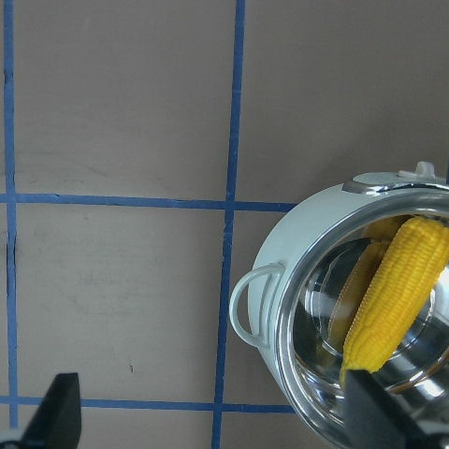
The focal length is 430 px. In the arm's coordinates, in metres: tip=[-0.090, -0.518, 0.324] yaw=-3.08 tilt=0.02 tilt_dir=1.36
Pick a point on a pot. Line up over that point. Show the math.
Pot: at (306, 259)
Going straight down, the gripper lands at: (187, 240)
Error right in the picture ≈ 0.093 m
Error up in the picture ≈ 0.005 m, after correcting for the viewing angle (in raw pixels, the point is below the landing spot)
Picture right, in the arm's axes = (cos(yaw), sin(yaw)) = (cos(-3.08), sin(-3.08)) = (-0.998, -0.062)
Picture up, in the arm's axes = (-sin(yaw), cos(yaw)) = (0.062, -0.998)
Move = error right * picture right + error up * picture up = 0.093 * (-0.998, -0.062) + 0.005 * (0.062, -0.998) = (-0.093, -0.011) m
Goal = tip + move = (-0.090, -0.518) + (-0.093, -0.011) = (-0.183, -0.529) m
Length of the move = sqrt((-0.093)^2 + (-0.011)^2) = 0.094 m
Already lined up (within 0.02 m)? 0.094 >= 0.02, so no
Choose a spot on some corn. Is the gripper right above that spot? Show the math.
Corn: at (420, 252)
Going straight down, the gripper lands at: (187, 240)
Error right in the picture ≈ 0.209 m
Error up in the picture ≈ 0.002 m
Picture right, in the arm's axes = (cos(yaw), sin(yaw)) = (cos(-3.08), sin(-3.08)) = (-0.998, -0.062)
Picture up, in the arm's axes = (-sin(yaw), cos(yaw)) = (0.062, -0.998)
Move = error right * picture right + error up * picture up = 0.209 * (-0.998, -0.062) + 0.002 * (0.062, -0.998) = (-0.208, -0.015) m
Goal = tip + move = (-0.090, -0.518) + (-0.208, -0.015) = (-0.298, -0.533) m
Length of the move = sqrt((-0.208)^2 + (-0.015)^2) = 0.209 m
Lined up (within 0.02 m)? 0.209 >= 0.02, so no
